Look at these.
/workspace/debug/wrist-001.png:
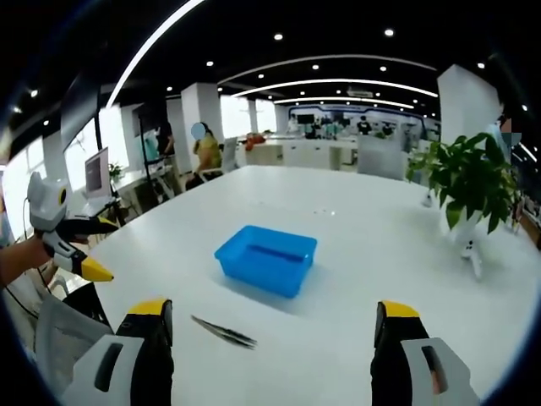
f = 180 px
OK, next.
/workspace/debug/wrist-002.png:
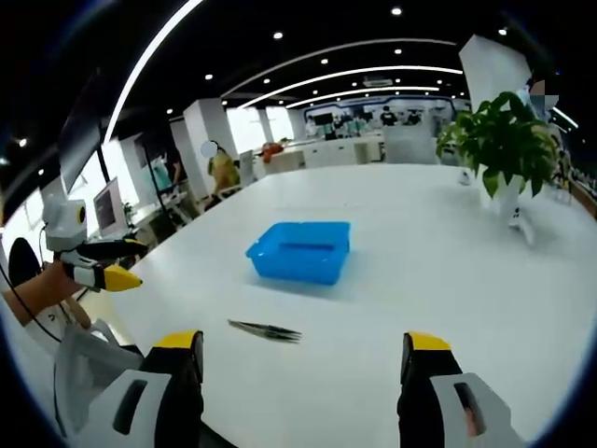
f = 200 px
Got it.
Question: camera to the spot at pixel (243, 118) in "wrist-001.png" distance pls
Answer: approx. 5.31 m

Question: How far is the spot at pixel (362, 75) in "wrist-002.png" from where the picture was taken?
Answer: approx. 3.79 m

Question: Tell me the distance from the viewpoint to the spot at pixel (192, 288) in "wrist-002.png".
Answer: approx. 0.37 m

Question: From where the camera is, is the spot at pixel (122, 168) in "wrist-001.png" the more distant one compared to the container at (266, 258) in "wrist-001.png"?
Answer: yes

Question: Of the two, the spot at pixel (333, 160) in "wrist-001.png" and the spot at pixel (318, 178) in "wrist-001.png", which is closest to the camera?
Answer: the spot at pixel (318, 178) in "wrist-001.png"

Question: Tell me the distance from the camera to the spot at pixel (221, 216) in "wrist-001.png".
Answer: approx. 0.57 m

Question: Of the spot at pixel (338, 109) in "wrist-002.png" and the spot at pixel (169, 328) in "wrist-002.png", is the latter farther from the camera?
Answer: no

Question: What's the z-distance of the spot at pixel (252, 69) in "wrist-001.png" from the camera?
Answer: approx. 3.12 m

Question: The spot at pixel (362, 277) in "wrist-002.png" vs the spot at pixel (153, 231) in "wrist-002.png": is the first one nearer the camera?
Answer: yes

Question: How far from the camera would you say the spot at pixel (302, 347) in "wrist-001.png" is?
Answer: approx. 0.20 m

